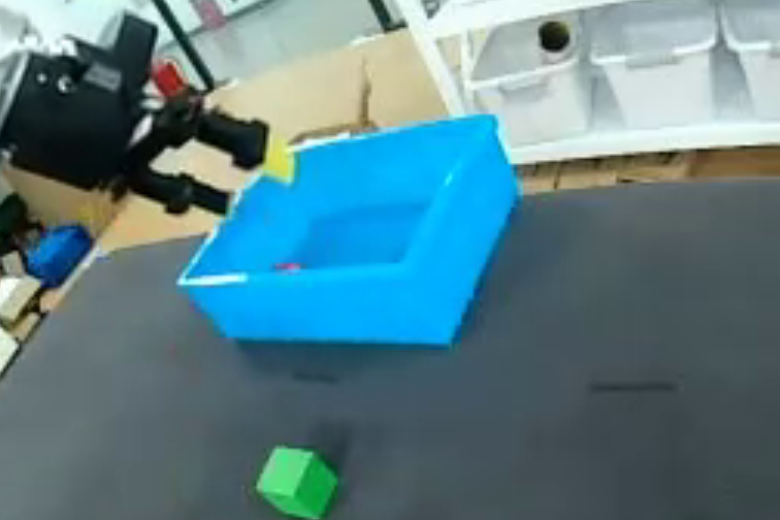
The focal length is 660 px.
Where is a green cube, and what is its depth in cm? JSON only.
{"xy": [298, 484], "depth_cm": 34.7}
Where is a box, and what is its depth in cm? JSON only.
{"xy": [363, 233], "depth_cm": 54.9}
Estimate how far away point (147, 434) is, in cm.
48.3
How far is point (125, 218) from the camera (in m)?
2.885
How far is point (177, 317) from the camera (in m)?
0.589
